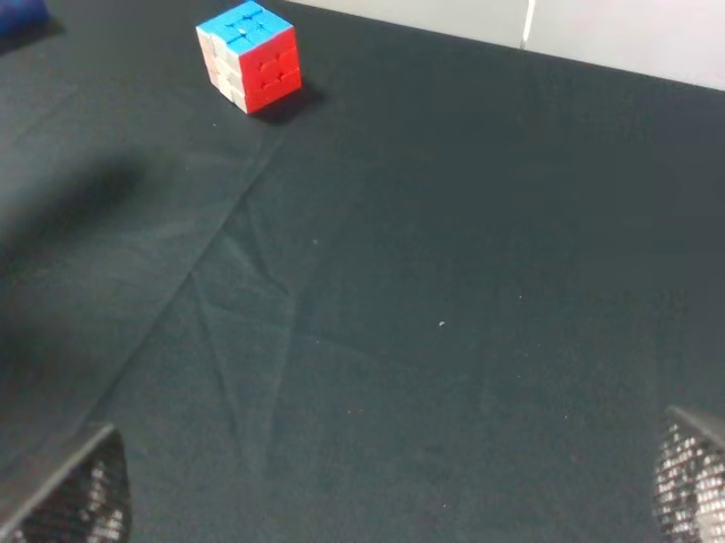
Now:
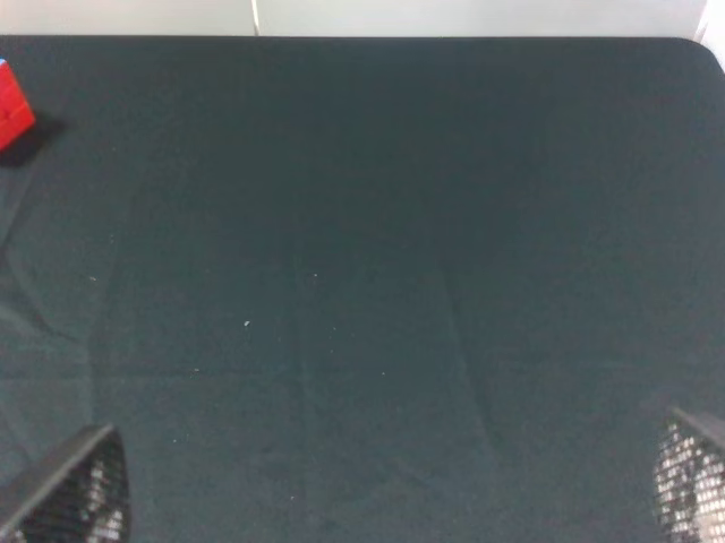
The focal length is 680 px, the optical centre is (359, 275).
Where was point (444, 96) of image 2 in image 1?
[706, 149]
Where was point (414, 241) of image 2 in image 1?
[633, 291]
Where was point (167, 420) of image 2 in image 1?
[347, 390]
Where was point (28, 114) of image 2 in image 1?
[297, 79]
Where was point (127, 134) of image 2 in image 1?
[376, 116]
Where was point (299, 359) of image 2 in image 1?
[483, 374]
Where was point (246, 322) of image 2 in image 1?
[441, 322]
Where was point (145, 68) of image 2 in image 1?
[408, 58]
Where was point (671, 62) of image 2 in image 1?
out of view
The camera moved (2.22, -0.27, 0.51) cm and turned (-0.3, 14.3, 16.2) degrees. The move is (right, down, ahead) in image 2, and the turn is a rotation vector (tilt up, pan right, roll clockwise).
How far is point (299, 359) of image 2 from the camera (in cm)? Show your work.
Same point in image 1: (483, 374)
Lens distortion: small
With the camera's turn undone = (483, 374) rotated by (0.3, -14.3, -16.2) degrees = (336, 354)
Disparity in x = 336 - 299 = 37 px
Pixels from centre = 336 - 359 = -23 px
Depth = (focal length * move right - pixels from centre * move ahead) / disparity = (680 * 2.22 - (-23) * 0.51) / 37 = (1509.6 - (-11.73)) / 37 = 1521.33 / 37 = 41.1 cm
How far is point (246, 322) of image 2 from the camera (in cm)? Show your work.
Same point in image 1: (441, 322)
Lens distortion: small
With the camera's turn undone = (441, 322) rotated by (0.3, -14.3, -16.2) degrees = (282, 318)
Disparity in x = 282 - 246 = 36 px
Pixels from centre = 282 - 359 = -77 px
Depth = (focal length * move right - pixels from centre * move ahead) / disparity = (680 * 2.22 - (-77) * 0.51) / 36 = (1509.6 - (-39.27)) / 36 = 1548.87 / 36 = 43.0 cm
